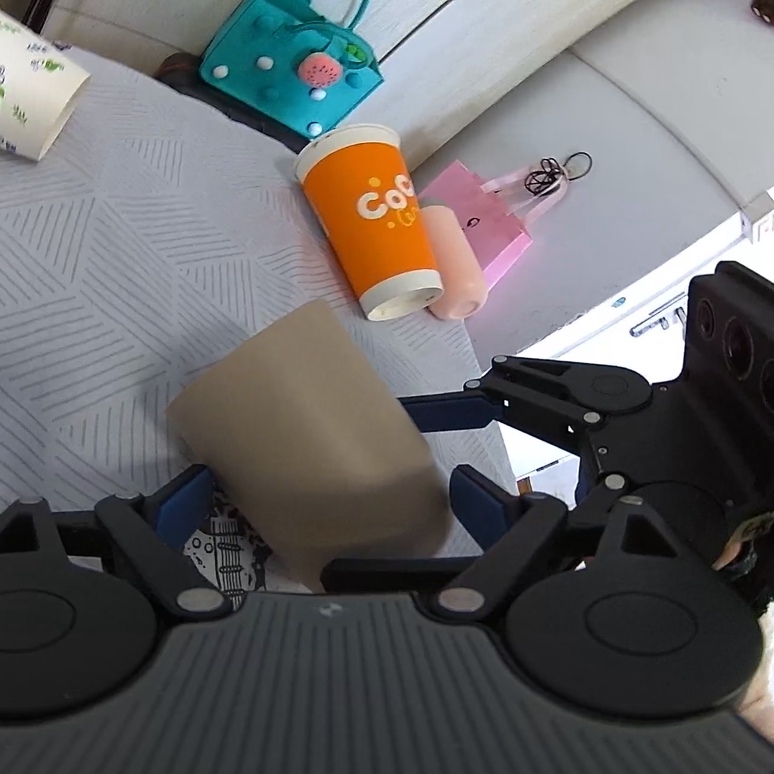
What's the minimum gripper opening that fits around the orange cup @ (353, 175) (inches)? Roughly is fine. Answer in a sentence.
Side to side, the width of the orange cup @ (353, 175) is about 3 inches.
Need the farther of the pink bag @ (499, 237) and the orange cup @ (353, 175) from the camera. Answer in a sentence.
In terms of distance to the camera, between the pink bag @ (499, 237) and the orange cup @ (353, 175) the larger belongs to the pink bag.
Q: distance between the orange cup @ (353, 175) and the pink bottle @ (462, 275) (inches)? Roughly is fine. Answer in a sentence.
The distance separating the orange cup @ (353, 175) and the pink bottle @ (462, 275) is roughly 5 inches.
